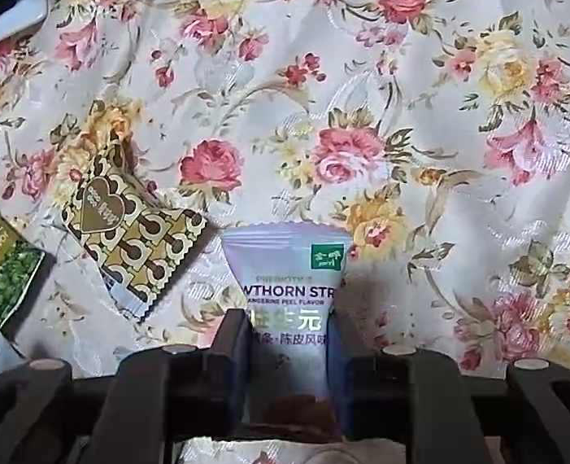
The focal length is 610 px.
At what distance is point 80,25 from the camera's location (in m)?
0.286

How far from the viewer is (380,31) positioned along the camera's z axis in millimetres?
248

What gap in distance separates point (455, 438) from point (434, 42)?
20.2 cm

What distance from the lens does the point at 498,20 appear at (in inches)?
9.12

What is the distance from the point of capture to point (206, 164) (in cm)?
25.1

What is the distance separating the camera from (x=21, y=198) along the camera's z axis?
0.280m

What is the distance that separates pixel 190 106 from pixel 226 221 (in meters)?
0.056

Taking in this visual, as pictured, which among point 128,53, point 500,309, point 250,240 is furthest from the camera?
point 128,53

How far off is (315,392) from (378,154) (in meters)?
0.124

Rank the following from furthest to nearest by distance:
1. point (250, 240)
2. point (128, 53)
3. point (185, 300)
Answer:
point (128, 53) > point (185, 300) > point (250, 240)

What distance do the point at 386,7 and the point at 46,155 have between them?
0.577 feet

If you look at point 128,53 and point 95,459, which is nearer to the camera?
point 95,459

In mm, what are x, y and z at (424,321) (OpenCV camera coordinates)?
(48, 32, 206)

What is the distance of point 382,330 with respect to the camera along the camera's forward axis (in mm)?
218

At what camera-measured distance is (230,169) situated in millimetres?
248

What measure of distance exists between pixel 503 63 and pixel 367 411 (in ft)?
0.588

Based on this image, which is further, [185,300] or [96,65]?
[96,65]

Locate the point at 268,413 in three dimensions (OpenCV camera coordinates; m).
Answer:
(-0.004, 0.041, 0.134)

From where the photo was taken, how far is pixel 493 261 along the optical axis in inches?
8.01

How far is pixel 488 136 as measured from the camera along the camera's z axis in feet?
0.731

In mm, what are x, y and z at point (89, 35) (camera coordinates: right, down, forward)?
(-100, -99, 287)

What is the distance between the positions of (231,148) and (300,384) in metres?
0.136

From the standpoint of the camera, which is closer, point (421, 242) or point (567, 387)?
point (567, 387)
